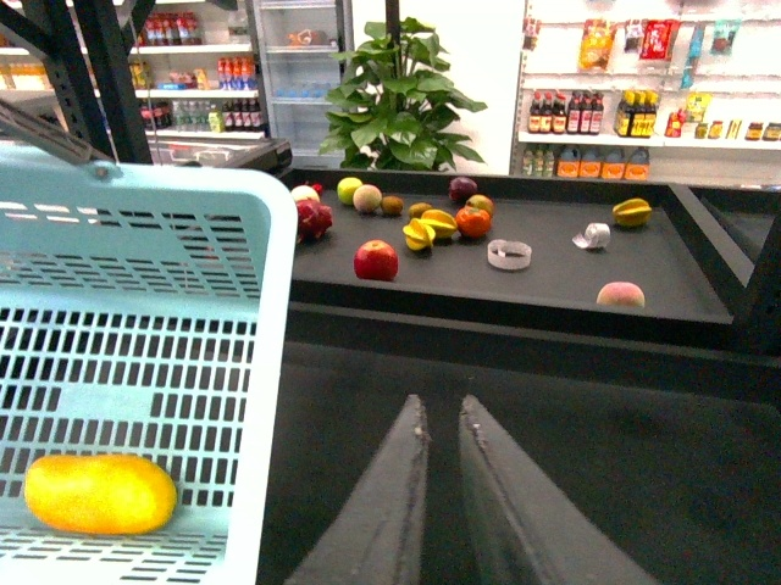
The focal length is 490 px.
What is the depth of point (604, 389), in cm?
72.5
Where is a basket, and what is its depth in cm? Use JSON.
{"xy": [147, 305], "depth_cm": 50.1}
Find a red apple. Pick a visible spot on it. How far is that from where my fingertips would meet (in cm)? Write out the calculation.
Where the fingertips would meet: at (429, 407), depth ≈ 10.0 cm
Red apple: at (375, 261), depth ≈ 98.8 cm
Ahead = object depth − fingertip depth = 98.8 − 10.0 = 88.8 cm
Right of the fingertips ≈ -4.0 cm
Down from the fingertips ≈ -9.8 cm
Distance = √(ahead² + right² + down²) = √(88.8² + (-4.0)² + (-9.8)²) = 89.4 cm
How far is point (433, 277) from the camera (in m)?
1.039
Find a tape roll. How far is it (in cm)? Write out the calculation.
Location: (510, 254)
Edge pixels: (487, 255), (531, 255)
Size in the image = 531 − 487 = 44 px
Physical size ≈ 9.5 cm
Distance = focal length × physical size / size in the image = 490 × 9.5 / 44 = 105.8 cm
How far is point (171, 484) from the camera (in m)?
0.435
